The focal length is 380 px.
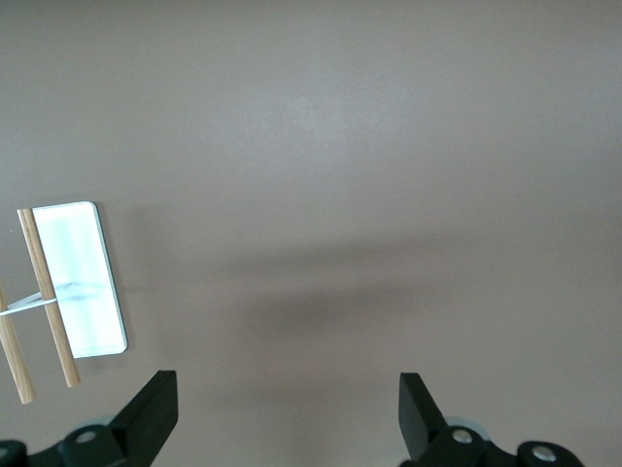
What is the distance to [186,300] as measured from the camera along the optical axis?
1.912ft

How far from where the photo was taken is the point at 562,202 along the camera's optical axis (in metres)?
0.542

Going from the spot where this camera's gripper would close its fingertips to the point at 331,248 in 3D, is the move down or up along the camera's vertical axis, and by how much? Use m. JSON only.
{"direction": "up", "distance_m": 0.046}

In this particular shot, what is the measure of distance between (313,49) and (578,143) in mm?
396

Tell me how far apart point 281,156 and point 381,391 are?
1.308 ft

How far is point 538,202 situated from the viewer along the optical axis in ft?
1.781

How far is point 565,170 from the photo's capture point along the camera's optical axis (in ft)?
1.753

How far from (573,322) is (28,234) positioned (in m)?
0.772

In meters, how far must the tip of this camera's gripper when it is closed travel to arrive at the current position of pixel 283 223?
0.405

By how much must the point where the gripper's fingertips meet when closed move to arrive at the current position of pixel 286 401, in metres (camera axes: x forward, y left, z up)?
(0.443, 0.035, -0.202)

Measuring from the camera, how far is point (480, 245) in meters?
0.556

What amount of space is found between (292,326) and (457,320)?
0.835 ft

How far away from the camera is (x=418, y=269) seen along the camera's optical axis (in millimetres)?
565

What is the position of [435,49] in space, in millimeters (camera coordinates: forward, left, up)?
(512, -167, 258)

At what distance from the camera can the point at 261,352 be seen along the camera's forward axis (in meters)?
0.594

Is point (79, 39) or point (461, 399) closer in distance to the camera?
point (79, 39)

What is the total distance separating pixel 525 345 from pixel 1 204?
2.722ft

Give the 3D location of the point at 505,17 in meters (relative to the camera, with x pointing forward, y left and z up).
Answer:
(0.502, -0.258, 0.296)

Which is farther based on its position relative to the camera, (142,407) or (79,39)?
(79,39)

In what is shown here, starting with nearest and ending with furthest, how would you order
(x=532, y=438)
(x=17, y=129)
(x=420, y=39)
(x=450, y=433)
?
1. (x=450, y=433)
2. (x=420, y=39)
3. (x=17, y=129)
4. (x=532, y=438)

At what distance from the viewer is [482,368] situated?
589 millimetres

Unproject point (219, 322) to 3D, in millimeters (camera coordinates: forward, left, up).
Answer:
(588, 148, -132)

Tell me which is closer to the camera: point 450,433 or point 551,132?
point 450,433

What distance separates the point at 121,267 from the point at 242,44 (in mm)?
374

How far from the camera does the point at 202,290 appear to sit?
1.901 ft

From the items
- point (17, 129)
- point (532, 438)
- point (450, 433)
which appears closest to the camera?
point (450, 433)

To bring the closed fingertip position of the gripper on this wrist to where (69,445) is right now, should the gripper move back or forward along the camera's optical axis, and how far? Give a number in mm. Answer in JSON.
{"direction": "back", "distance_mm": 64}
